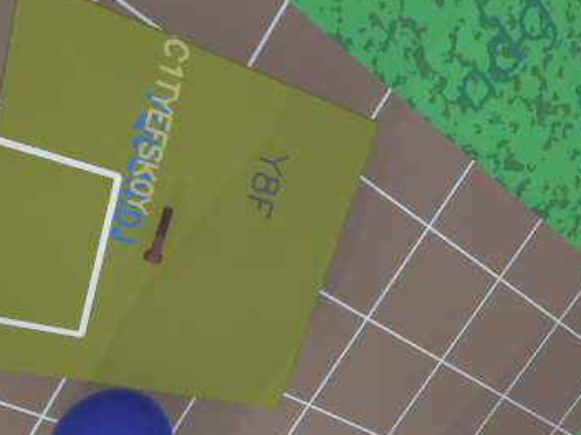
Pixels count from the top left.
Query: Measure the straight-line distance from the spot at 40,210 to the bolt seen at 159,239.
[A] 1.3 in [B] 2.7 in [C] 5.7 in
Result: [A]
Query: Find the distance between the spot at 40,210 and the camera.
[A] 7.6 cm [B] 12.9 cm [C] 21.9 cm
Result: [B]
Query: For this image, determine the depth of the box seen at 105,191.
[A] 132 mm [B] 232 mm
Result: [A]
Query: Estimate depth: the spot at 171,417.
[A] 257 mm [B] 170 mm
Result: [B]
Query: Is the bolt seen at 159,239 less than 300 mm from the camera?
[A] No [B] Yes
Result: [B]
